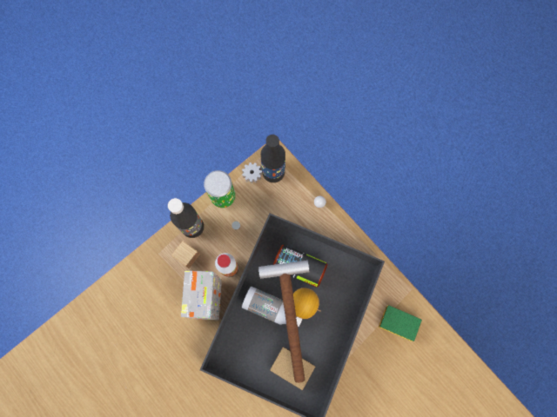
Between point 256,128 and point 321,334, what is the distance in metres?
1.326

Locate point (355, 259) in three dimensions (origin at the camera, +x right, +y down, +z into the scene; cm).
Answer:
(19.4, 12.8, 131.8)

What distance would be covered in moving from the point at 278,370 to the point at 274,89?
153.1 centimetres

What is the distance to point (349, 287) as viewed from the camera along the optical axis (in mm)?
1301

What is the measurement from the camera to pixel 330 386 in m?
1.248

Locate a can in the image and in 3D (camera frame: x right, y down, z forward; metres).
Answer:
(298, 255), at (0.049, 0.114, 1.259)

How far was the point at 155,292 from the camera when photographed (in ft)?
4.276

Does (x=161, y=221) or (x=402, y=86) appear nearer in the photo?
(x=161, y=221)

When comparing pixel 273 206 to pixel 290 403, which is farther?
pixel 273 206

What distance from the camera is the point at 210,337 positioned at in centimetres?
127.8

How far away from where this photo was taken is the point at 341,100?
7.964 ft

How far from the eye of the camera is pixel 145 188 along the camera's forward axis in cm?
233.0

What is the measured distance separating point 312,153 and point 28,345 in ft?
4.774

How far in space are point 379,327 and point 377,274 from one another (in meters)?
0.140

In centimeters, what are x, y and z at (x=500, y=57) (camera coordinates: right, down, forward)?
(105.4, -71.6, 247.7)

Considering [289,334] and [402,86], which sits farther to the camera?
[402,86]

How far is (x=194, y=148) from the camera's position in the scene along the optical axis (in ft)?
7.785

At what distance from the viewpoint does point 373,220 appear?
2.295 metres
